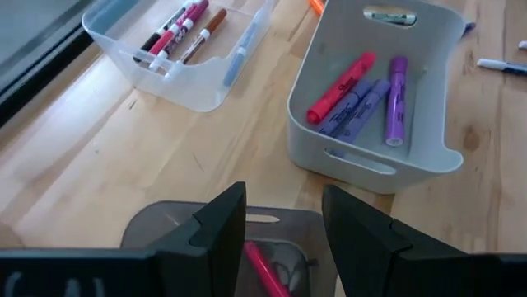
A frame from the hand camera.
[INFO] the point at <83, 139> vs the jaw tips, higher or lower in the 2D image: higher
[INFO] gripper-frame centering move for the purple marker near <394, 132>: 12.4 cm right / 2.1 cm down
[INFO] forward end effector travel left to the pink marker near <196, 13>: 30.8 cm
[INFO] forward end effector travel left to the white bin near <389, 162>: 8.9 cm
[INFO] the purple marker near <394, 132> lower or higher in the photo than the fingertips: higher
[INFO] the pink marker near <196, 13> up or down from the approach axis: up
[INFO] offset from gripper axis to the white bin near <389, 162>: 8.3 cm right / 2.0 cm down
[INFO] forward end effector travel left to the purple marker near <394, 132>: 17.2 cm
